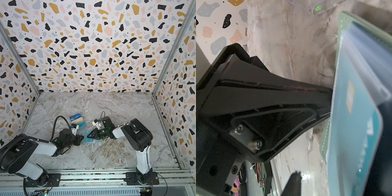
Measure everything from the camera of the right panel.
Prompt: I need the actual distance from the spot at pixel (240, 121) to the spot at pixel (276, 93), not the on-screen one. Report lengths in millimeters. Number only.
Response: 31

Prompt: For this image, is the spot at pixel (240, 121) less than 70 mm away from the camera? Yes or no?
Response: No

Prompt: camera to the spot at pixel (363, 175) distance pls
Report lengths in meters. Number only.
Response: 0.077

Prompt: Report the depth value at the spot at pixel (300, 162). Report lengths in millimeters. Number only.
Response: 223

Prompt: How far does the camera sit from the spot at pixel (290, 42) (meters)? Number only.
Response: 0.218

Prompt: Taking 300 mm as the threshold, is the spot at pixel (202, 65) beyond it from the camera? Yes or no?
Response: No

